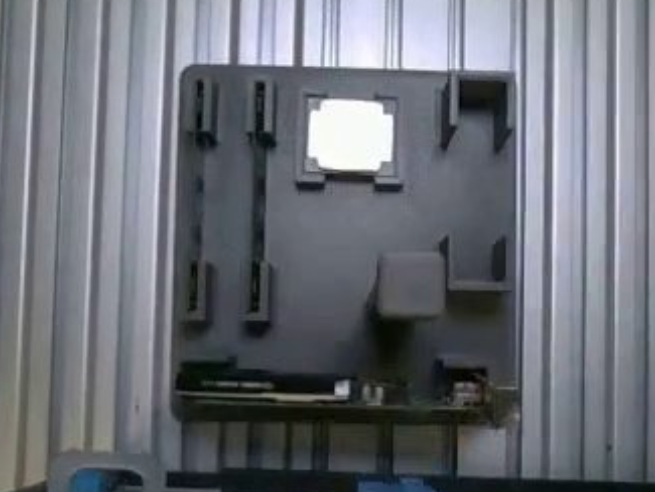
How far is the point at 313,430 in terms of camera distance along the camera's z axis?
0.470 m

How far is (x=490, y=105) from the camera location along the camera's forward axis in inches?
19.61

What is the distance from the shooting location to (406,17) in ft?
1.690

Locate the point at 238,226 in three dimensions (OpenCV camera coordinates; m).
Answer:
(-0.053, -0.010, 0.486)

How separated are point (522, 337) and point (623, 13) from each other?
0.714ft

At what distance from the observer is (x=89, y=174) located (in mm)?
499

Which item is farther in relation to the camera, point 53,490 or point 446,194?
point 446,194

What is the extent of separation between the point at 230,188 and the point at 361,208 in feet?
0.262

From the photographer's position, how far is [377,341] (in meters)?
0.471

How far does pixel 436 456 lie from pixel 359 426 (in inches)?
1.96

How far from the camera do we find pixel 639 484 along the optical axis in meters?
0.448

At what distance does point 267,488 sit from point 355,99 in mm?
239

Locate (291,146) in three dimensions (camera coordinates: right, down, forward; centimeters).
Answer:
(-2.1, -5.9, 49.6)

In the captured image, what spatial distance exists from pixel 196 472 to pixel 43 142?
222mm

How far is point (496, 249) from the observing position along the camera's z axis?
18.47 inches

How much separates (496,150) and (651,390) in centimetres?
17.5

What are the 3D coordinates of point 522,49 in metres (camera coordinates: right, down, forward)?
(0.124, -0.123, 0.514)

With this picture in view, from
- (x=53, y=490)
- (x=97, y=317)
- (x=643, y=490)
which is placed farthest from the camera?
(x=97, y=317)

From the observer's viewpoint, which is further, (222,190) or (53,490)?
(222,190)

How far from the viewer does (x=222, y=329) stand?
472 mm

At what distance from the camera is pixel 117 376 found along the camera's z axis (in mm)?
476

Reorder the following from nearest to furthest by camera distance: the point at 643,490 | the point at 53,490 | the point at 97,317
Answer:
1. the point at 53,490
2. the point at 643,490
3. the point at 97,317
